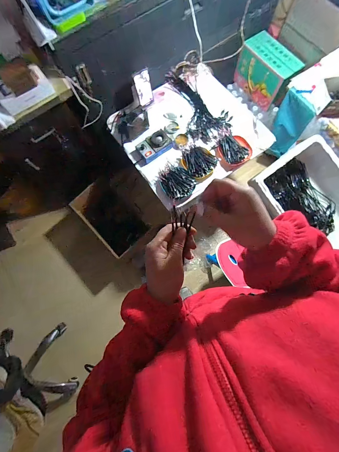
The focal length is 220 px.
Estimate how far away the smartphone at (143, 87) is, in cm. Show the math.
Edges: (138, 71), (145, 106)
True size parallel to the image plane ≈ 16.5 cm
Apparent size = sqrt((145 - 138)^2 + (106 - 71)^2) = 36 px
Distance from the camera = focal length * true size / apparent size = 220 * 16.5 / 36 = 100.8 cm
